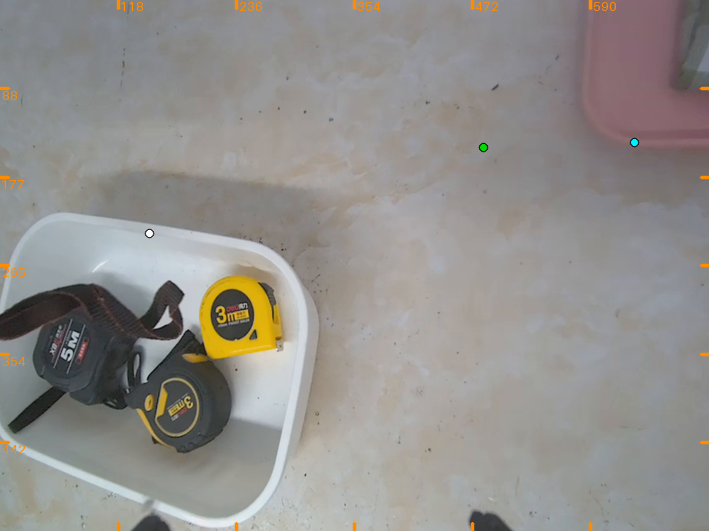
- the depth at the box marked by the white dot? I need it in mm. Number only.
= 268
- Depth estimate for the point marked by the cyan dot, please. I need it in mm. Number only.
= 253
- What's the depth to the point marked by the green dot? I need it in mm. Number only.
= 290
